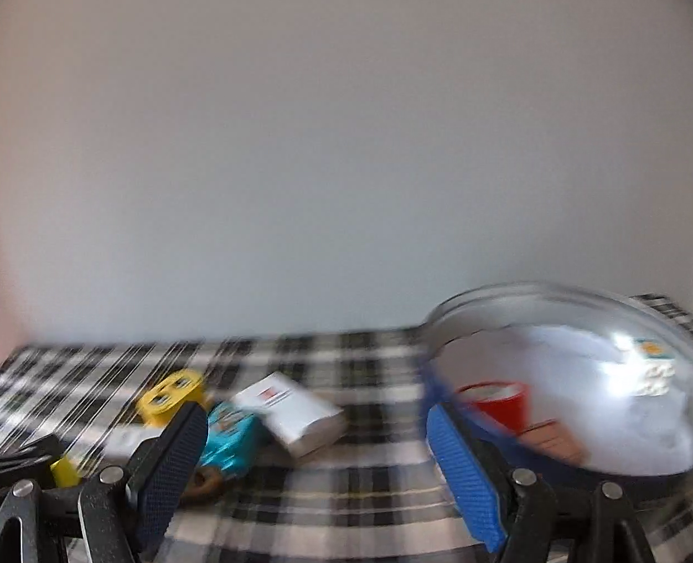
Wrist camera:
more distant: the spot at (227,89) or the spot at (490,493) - the spot at (227,89)
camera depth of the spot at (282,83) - 30.3 cm
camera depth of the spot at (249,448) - 19.3 cm
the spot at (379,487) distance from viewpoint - 18.1 cm
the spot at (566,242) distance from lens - 38.0 cm
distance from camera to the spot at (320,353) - 34.0 cm
